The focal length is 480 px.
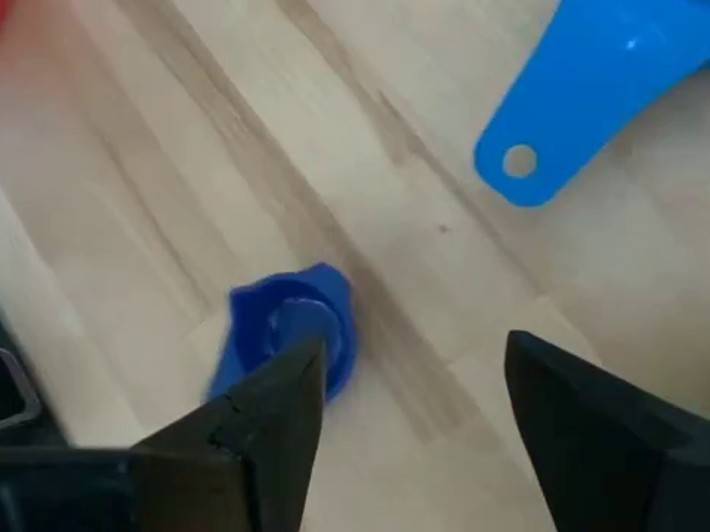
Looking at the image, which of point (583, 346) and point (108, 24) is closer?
point (583, 346)

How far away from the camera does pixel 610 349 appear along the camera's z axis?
0.166m

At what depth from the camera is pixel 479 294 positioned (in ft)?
0.594

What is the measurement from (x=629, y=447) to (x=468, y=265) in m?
0.123

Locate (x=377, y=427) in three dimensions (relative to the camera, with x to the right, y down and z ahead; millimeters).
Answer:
(10, 66, 195)

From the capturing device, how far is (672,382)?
160 millimetres

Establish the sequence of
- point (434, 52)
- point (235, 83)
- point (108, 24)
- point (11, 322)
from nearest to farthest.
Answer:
point (434, 52)
point (235, 83)
point (108, 24)
point (11, 322)

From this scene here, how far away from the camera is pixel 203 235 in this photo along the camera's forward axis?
0.729 feet

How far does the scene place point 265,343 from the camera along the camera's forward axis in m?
0.199

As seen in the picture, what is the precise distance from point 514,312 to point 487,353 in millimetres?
19

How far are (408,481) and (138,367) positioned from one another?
0.140m

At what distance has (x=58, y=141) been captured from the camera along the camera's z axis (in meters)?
0.251

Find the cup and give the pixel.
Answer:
(292, 328)

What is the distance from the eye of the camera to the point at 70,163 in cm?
24.9

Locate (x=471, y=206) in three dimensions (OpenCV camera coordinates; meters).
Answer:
(0.045, -0.023, 0.182)

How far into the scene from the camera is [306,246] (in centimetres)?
20.5

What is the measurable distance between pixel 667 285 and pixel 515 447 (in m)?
0.079

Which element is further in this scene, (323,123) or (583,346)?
(323,123)
